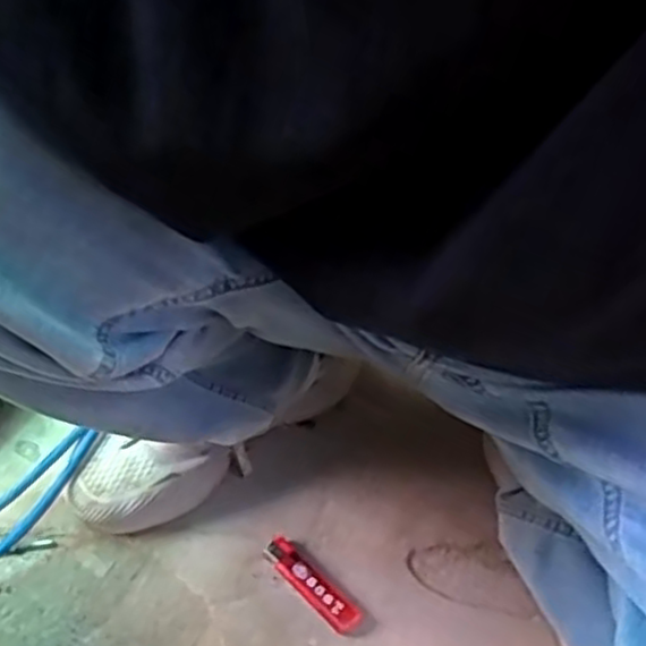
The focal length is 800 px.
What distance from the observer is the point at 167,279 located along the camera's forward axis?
1.073 feet

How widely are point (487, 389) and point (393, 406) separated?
0.960ft

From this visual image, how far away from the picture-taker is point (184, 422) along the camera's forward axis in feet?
1.686

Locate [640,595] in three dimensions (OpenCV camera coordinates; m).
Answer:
(0.125, 0.109, 0.333)

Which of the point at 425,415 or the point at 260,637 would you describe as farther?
the point at 425,415

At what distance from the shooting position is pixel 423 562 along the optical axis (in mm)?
622

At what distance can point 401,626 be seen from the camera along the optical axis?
58.6cm

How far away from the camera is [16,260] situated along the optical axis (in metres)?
0.279

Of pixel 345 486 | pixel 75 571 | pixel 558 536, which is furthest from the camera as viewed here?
pixel 345 486

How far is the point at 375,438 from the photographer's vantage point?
2.262 feet

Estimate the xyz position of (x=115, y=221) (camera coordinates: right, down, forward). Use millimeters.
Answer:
(-79, -39, 299)

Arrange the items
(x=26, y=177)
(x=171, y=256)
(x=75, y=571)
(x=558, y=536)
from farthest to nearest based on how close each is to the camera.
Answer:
(x=75, y=571), (x=558, y=536), (x=171, y=256), (x=26, y=177)

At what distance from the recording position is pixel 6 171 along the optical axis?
26.2cm

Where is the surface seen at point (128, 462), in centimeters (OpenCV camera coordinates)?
(-15.0, 10.8, 59.4)

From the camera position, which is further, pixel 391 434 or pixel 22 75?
pixel 391 434

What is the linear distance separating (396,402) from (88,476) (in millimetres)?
275

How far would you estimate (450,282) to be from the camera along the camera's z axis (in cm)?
25.4

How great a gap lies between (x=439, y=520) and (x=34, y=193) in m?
0.467

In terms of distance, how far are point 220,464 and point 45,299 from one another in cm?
35.9

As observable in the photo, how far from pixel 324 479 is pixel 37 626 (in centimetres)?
25.6

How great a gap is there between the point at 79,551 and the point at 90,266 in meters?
0.372

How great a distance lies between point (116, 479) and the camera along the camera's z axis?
58.7 cm

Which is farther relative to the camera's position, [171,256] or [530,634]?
[530,634]
